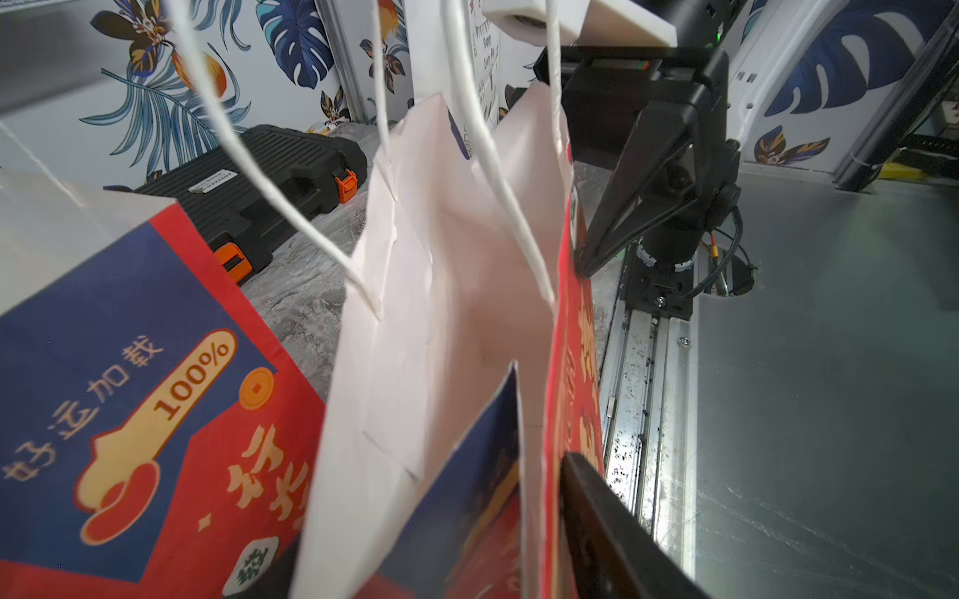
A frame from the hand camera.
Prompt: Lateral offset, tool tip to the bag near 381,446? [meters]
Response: 0.024 meters left

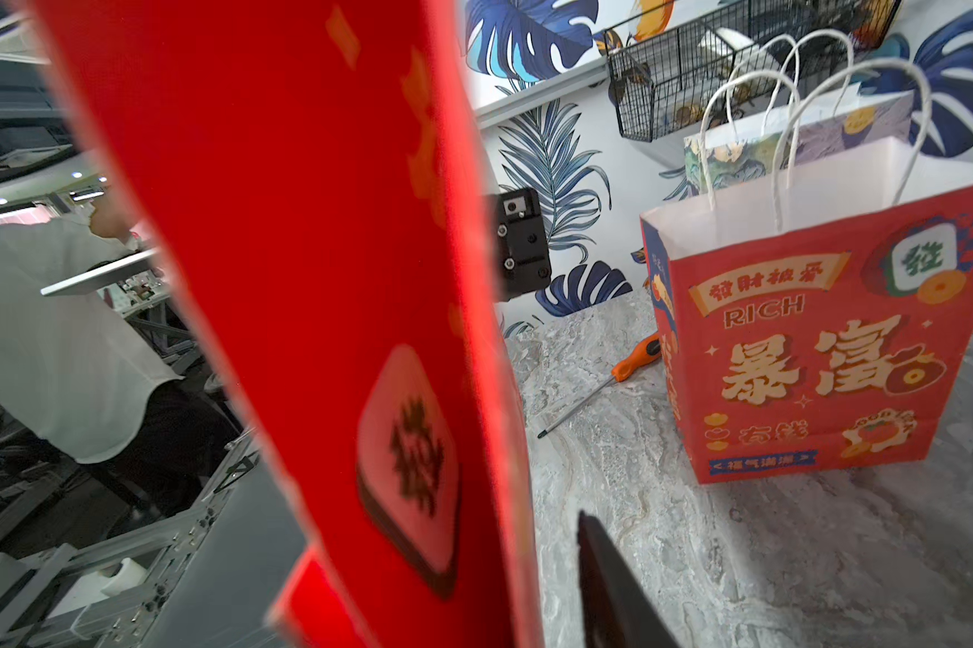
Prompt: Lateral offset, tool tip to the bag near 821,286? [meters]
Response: 0.229 meters right

